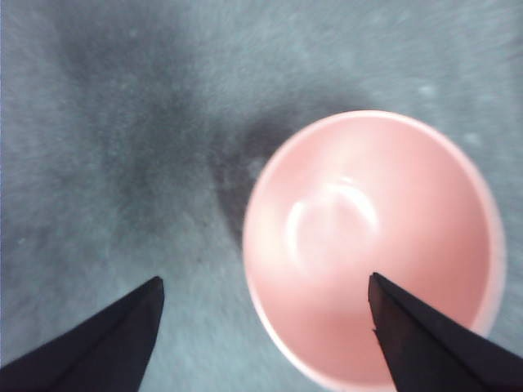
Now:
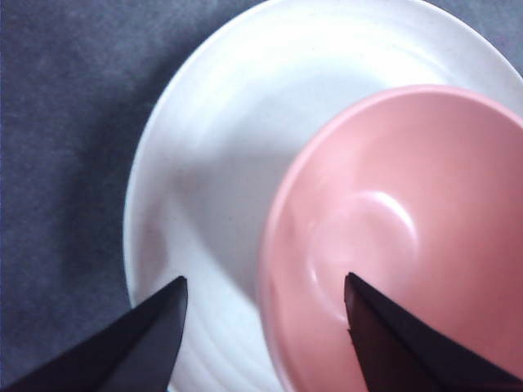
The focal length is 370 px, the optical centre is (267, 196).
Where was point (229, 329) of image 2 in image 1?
out of view
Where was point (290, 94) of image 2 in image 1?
out of view
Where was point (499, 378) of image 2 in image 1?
on the gripper
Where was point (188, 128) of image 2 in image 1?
out of view
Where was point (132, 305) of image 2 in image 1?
on the gripper
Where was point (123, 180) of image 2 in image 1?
out of view
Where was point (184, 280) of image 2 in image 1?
on the gripper
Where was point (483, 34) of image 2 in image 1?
out of view
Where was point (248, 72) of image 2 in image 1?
out of view
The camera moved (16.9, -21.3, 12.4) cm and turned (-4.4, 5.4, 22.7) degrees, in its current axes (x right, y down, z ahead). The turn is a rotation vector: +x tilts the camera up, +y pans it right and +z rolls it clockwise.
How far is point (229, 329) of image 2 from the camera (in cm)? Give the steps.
In image 1: out of view, so can't triangulate
Estimated depth ≈ 14.6 cm
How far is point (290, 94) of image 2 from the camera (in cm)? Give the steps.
In image 1: out of view, so can't triangulate
Estimated depth ≈ 16.4 cm
